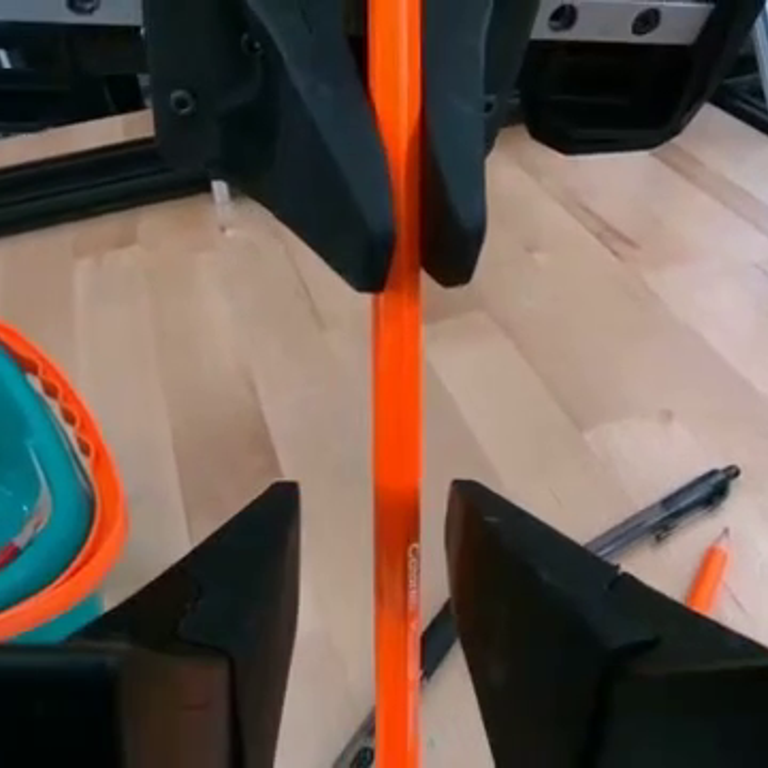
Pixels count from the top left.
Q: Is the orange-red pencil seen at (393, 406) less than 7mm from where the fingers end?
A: no
